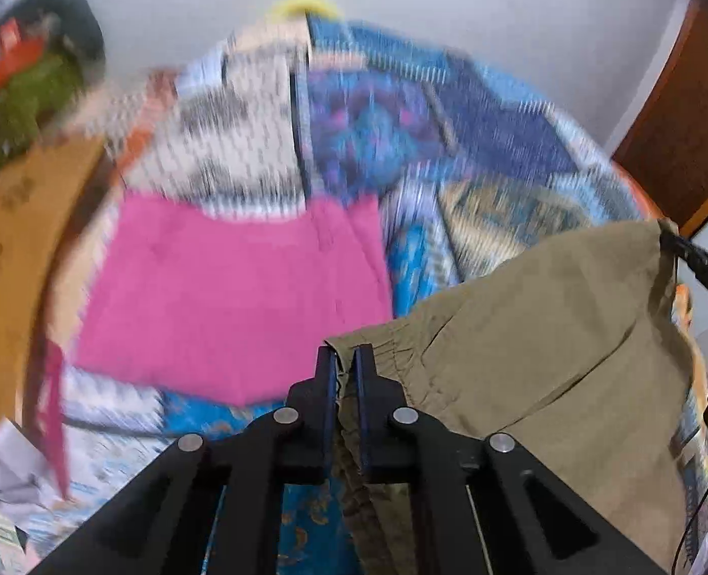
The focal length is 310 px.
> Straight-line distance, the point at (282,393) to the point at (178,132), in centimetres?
31.5 cm.
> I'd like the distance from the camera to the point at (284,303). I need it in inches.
8.9 in.
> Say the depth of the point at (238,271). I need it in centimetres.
24.4 cm.
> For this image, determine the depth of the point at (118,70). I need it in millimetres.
758 mm.
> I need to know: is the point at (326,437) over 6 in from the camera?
No.
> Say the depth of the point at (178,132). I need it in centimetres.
29.2 cm.
